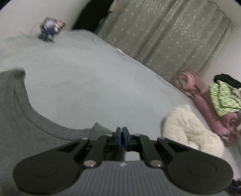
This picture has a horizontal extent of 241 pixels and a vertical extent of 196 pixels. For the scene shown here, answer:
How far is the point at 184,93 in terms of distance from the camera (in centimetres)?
163.5

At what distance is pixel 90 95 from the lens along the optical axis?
0.900 feet

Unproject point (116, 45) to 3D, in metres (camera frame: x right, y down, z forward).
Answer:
(-0.118, -1.073, 1.873)

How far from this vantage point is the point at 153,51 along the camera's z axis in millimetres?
1844

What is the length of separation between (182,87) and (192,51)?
819 mm

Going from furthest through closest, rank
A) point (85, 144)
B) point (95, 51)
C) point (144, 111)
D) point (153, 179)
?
point (95, 51)
point (144, 111)
point (85, 144)
point (153, 179)

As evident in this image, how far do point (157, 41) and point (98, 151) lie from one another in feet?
6.989

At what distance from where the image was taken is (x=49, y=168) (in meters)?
0.045

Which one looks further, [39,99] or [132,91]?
[132,91]

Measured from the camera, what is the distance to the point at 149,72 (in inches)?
36.98

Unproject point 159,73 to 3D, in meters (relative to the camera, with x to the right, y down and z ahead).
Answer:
(0.714, -0.594, 2.043)

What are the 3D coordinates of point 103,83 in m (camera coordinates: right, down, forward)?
(-0.063, -0.067, 0.356)

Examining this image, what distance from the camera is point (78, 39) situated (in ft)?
2.169

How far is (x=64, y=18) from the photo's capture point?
46.28 inches

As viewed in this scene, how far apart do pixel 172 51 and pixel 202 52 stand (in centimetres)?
70.1

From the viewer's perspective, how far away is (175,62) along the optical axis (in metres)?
1.886

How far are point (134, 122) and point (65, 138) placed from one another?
0.183 meters

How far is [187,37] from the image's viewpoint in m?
1.577

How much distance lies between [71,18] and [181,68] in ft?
7.324

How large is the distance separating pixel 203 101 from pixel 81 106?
121.2 centimetres

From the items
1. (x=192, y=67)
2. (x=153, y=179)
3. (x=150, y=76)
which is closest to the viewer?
(x=153, y=179)

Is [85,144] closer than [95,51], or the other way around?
[85,144]
